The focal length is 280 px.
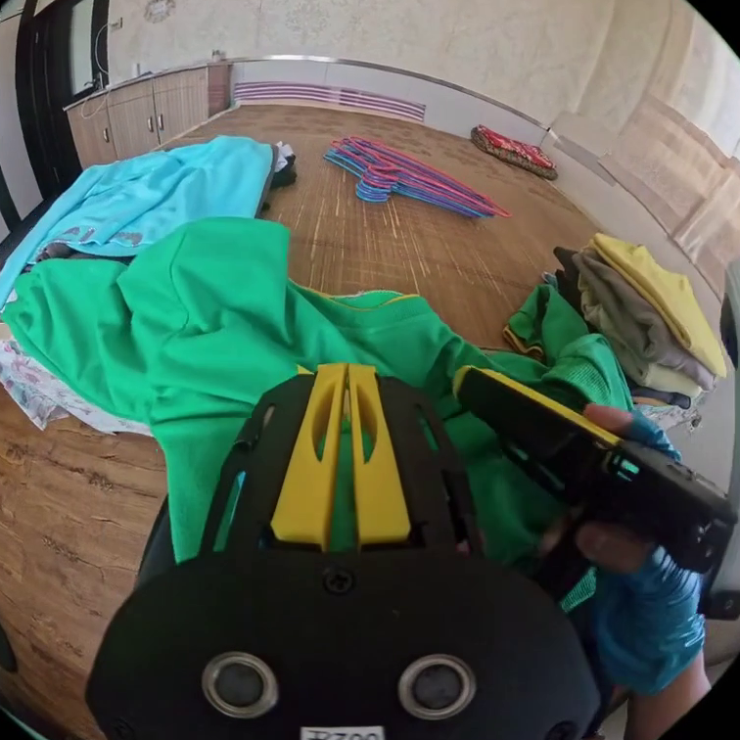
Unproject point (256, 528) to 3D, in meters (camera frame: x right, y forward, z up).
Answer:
(-0.028, 0.059, -0.040)

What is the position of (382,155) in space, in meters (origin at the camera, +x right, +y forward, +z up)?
(0.047, 0.674, 0.636)

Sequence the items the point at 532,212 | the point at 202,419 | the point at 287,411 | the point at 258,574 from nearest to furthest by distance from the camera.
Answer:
1. the point at 258,574
2. the point at 287,411
3. the point at 202,419
4. the point at 532,212

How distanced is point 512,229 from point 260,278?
80.5cm

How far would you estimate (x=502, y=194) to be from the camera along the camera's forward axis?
946 mm

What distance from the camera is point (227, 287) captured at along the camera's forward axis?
228 mm

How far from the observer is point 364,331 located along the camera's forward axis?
29.7 cm

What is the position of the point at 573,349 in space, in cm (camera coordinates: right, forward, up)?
(23.2, 26.8, 2.1)

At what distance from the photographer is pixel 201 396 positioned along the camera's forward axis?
0.696 feet

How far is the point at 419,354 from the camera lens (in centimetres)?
29.4

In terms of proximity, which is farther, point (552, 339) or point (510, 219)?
point (510, 219)

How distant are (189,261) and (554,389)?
37.4 centimetres

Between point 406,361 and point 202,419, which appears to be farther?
point 406,361

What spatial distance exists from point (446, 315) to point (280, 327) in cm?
25.9

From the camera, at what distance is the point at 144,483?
21.8 cm

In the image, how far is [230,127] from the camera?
925 mm

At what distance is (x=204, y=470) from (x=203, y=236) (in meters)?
0.210

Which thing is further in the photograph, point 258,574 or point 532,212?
point 532,212

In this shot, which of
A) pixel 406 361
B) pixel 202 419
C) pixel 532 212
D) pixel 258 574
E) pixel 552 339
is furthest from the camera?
pixel 532 212

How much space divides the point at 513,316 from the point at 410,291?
0.175m

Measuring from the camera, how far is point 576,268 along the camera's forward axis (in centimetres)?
45.3

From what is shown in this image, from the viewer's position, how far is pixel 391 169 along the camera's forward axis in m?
0.565

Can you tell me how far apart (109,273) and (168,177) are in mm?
356
